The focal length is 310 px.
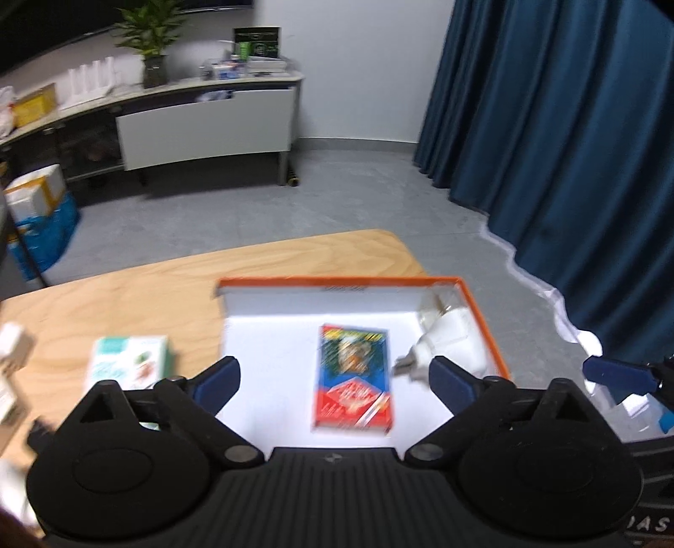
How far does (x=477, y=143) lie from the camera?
1.117m

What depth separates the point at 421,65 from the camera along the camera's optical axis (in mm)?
1245

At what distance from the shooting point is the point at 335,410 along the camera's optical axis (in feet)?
0.706

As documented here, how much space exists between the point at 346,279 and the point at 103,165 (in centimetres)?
118.6

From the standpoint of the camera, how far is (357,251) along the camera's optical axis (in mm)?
379

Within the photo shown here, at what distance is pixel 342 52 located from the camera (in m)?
1.142

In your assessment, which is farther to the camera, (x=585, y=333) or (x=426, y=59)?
(x=426, y=59)

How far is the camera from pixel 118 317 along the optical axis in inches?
10.39

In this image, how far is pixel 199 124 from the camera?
0.858 metres

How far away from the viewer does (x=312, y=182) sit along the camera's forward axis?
4.191 feet

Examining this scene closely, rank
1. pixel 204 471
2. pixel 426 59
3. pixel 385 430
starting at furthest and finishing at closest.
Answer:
1. pixel 426 59
2. pixel 385 430
3. pixel 204 471

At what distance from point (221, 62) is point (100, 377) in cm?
122.9

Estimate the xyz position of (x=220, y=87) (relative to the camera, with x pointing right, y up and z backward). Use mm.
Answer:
(-388, 672, -851)

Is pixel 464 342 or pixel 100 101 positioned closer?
pixel 464 342

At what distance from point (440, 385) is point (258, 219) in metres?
1.016

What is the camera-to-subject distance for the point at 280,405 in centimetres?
23.2

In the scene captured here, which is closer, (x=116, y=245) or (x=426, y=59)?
(x=116, y=245)

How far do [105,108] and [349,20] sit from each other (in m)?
1.062

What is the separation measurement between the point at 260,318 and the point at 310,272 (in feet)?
0.275

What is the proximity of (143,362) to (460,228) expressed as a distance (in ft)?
3.998

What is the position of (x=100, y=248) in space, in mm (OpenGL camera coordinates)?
(-804, 132, -846)

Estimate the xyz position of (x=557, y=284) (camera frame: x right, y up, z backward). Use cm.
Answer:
(81.0, 0.9, -94.6)

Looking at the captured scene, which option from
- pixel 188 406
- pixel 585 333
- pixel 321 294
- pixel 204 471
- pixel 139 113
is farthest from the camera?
pixel 585 333
